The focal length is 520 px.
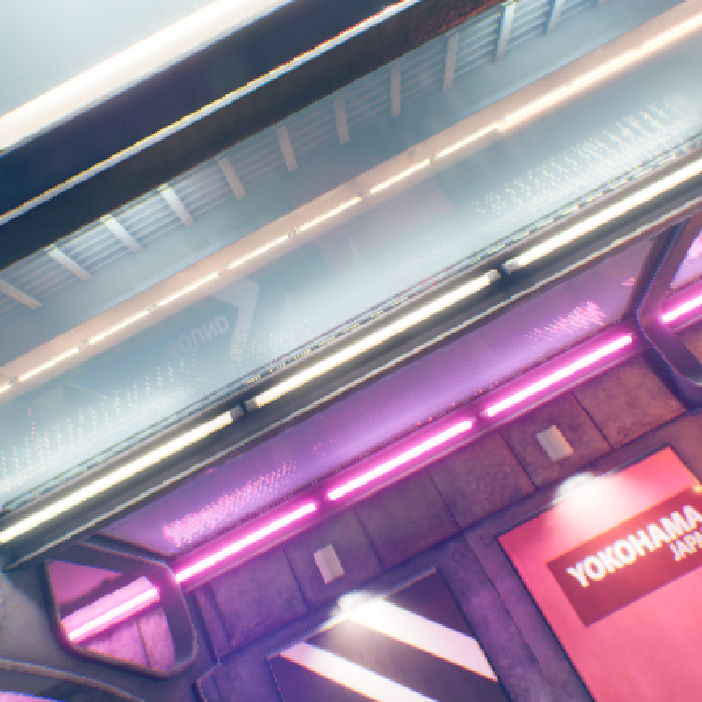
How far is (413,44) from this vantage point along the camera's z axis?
6.06 ft

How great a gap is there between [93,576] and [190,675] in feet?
9.16

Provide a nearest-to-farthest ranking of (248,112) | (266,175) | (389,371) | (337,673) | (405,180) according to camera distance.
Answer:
(248,112) < (389,371) < (337,673) < (266,175) < (405,180)

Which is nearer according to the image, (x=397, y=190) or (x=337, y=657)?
(x=337, y=657)

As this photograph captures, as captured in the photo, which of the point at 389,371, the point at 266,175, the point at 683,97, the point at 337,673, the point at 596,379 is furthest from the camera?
the point at 683,97

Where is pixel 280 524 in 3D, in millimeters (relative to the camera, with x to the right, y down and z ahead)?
(-956, 2241, 6906)

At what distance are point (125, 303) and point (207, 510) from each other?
879cm

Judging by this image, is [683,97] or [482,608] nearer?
[482,608]

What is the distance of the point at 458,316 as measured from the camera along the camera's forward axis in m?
4.45

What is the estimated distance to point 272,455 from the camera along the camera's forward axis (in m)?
8.25

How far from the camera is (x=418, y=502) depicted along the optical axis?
7870 mm

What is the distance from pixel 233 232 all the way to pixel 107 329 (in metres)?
5.00

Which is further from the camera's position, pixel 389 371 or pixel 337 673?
pixel 337 673

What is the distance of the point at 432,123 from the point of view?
601 inches

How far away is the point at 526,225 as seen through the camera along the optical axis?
31.6 meters

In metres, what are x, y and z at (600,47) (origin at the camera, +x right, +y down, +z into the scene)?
(7.28, -9.01, 15.59)

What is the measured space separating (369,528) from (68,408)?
3373cm

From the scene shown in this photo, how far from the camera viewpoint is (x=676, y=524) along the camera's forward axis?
749 cm

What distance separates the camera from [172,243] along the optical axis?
14864mm

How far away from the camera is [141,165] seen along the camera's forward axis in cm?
168

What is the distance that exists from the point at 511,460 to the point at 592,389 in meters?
1.60

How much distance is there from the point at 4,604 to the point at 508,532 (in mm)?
6065

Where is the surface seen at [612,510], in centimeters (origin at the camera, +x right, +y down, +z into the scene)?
(341, 207, 759)
